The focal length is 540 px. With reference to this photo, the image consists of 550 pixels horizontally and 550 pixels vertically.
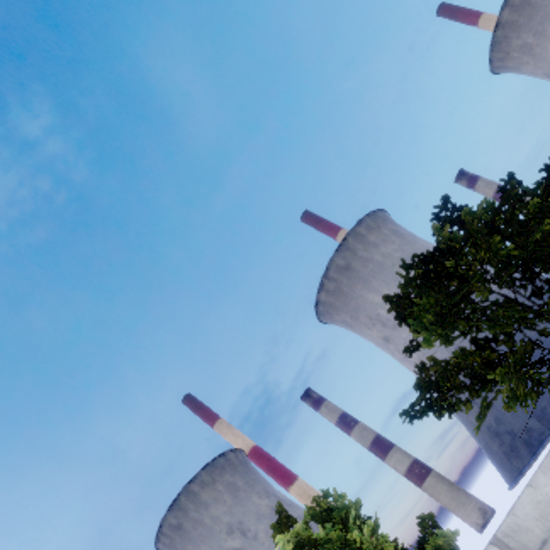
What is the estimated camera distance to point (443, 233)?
16686 mm

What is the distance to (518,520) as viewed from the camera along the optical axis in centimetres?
1229

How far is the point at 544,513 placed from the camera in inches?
479

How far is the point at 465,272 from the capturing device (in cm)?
1682

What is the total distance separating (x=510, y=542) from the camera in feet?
40.0

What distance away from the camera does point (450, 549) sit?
15.1 metres

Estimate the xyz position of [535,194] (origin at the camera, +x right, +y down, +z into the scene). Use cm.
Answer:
(895, -265, 1911)

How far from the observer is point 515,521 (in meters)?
12.3

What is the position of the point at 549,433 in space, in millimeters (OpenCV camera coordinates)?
(37454, 21945, 72861)

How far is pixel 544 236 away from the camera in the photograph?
1558 centimetres

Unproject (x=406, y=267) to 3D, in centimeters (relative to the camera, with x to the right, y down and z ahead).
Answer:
(410, -15, 1703)

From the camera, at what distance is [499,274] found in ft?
53.4
